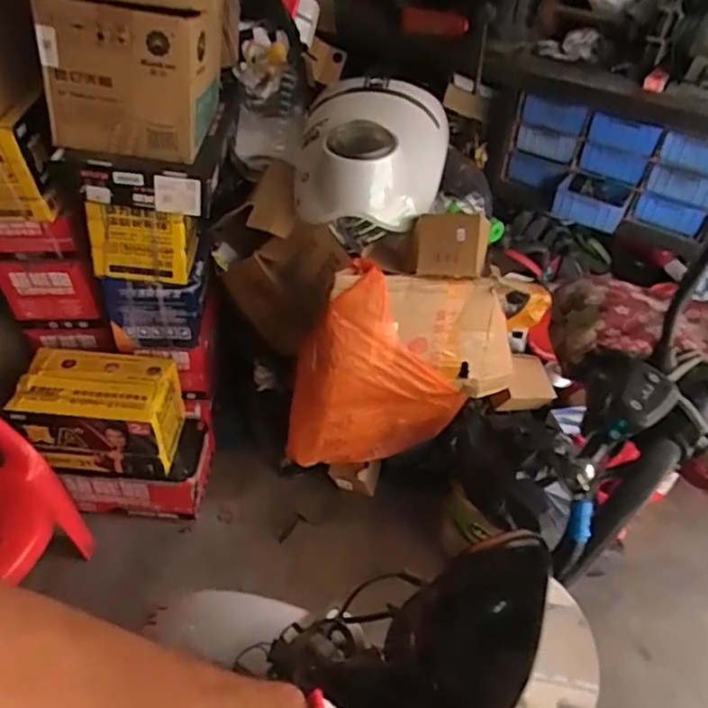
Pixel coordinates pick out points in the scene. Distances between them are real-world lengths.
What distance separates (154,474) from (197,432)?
0.546 feet

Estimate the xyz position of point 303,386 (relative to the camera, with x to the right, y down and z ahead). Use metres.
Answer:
(-0.116, 0.075, 1.401)

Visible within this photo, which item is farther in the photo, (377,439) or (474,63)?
(474,63)

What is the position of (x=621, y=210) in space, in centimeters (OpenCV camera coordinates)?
(86.2, -46.2, 198.3)

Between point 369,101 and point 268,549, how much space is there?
1.138 metres

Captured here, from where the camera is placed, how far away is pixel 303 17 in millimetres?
1970

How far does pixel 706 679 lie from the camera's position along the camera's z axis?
145.6 cm

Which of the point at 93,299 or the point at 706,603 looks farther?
the point at 706,603

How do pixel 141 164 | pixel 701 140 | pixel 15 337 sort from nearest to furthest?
pixel 141 164, pixel 15 337, pixel 701 140

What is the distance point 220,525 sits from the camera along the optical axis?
64.19 inches

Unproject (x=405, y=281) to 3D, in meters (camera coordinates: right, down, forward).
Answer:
(0.107, -0.150, 1.272)

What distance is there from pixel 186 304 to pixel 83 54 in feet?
1.790

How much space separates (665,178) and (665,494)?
96.9 centimetres

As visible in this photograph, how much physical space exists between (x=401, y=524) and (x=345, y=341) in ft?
1.904

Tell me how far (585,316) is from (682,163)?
163.7 cm

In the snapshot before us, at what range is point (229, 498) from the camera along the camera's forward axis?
168.7 centimetres

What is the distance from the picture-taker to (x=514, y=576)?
15.67 inches

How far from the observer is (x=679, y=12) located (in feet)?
5.664

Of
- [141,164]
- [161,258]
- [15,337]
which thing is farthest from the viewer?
[15,337]

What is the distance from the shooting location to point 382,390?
1364 millimetres

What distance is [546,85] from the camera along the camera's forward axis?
1915mm

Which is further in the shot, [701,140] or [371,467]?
[701,140]

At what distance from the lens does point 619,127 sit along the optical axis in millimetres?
1942
